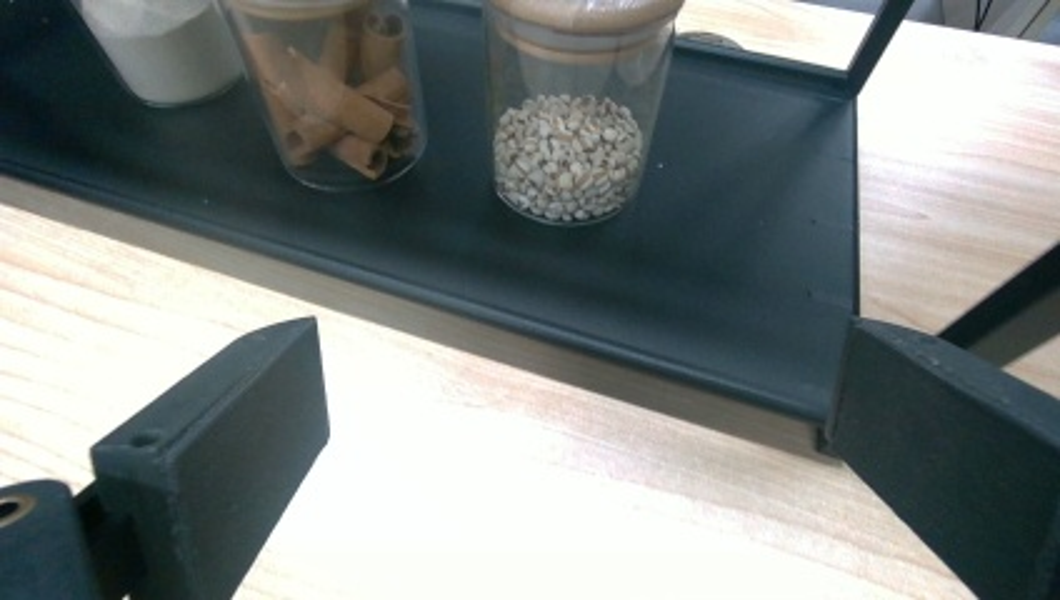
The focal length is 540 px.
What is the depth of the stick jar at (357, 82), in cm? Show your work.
Actual span: about 5.7 cm
Endpoints: (264, 98), (415, 73)
Apparent span = sqrt((415 - 264)^2 + (98 - 73)^2) = 153 px
Depth = focal length * actual span / apparent span = 540 * 5.7 / 153 = 20.1 cm
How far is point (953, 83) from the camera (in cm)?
30.4
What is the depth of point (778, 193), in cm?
23.2
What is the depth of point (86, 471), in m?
0.171
